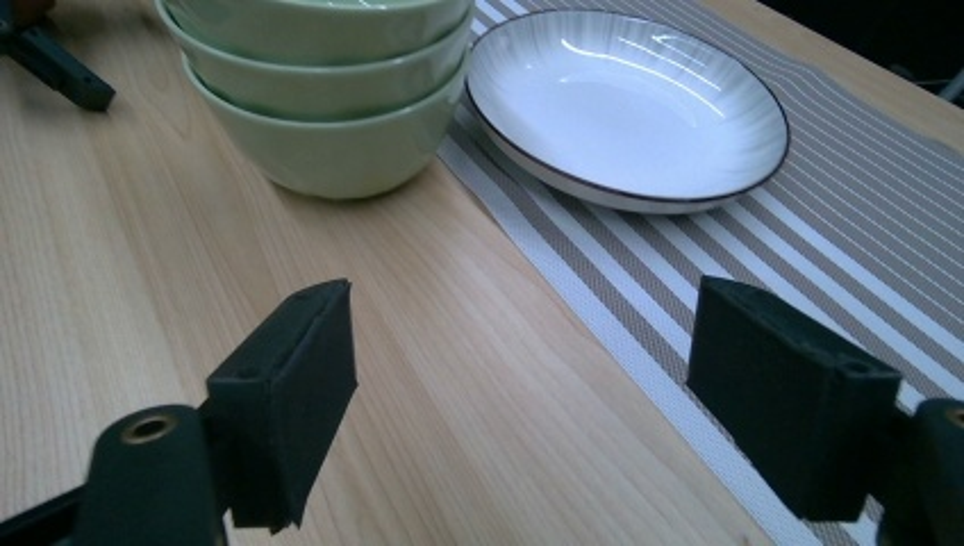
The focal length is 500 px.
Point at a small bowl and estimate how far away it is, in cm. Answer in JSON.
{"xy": [330, 32], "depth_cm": 15.7}
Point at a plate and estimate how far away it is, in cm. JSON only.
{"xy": [624, 110], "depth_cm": 31.0}
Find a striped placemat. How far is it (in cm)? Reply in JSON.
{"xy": [842, 237], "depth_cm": 26.6}
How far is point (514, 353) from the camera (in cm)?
20.4
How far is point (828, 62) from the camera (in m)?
0.387
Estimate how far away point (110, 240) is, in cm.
22.0
